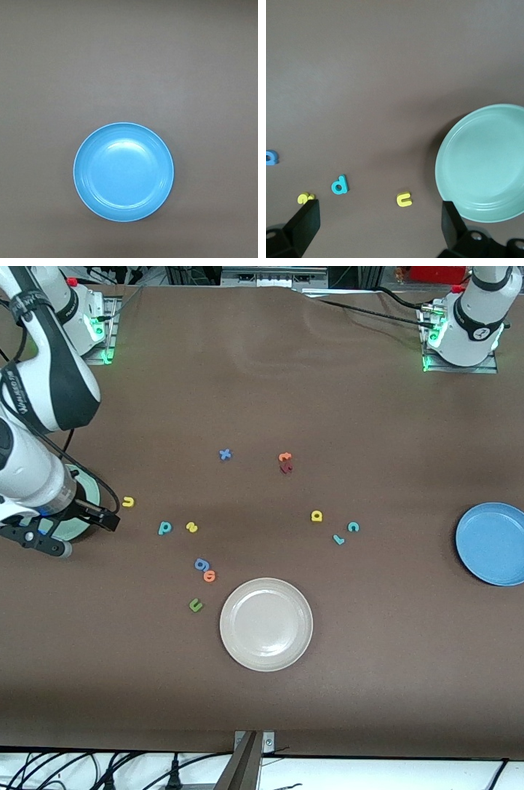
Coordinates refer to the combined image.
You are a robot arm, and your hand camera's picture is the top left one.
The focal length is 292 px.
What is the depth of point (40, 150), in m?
0.59
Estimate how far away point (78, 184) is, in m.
0.57
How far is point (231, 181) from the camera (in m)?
0.61
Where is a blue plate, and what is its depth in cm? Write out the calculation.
Pixel: (124, 171)
Edge pixels: (73, 172), (174, 172)
Size in the image = 174 - 73 = 101 px
Real size: about 20.0 cm
Distance from the camera = focal length * real size / size in the image = 292 * 20.0 / 101 = 57.8 cm
